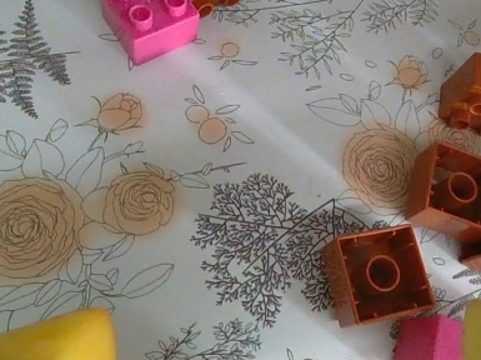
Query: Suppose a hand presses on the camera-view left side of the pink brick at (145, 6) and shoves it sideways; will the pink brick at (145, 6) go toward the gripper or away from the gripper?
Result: Toward the gripper
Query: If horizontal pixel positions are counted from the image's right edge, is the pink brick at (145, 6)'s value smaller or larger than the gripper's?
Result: Larger
